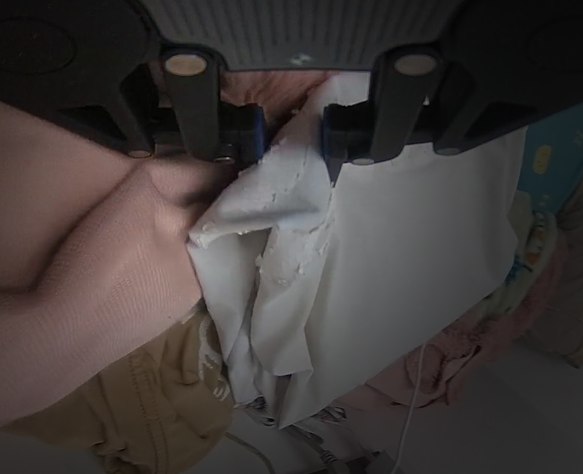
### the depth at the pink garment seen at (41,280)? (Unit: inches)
3.2

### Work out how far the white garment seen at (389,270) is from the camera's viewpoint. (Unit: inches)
9.1

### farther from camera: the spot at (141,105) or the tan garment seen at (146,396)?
tan garment seen at (146,396)

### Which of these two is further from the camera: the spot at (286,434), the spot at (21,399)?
spot at (286,434)

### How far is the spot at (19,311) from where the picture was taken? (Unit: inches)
2.9

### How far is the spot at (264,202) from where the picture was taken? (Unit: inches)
4.4

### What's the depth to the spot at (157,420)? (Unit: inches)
7.4

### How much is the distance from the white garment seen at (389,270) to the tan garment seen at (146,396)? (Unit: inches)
6.2

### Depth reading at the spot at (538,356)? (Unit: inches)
42.7

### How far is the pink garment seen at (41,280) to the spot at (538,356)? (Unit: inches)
54.9

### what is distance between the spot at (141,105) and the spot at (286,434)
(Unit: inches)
15.9

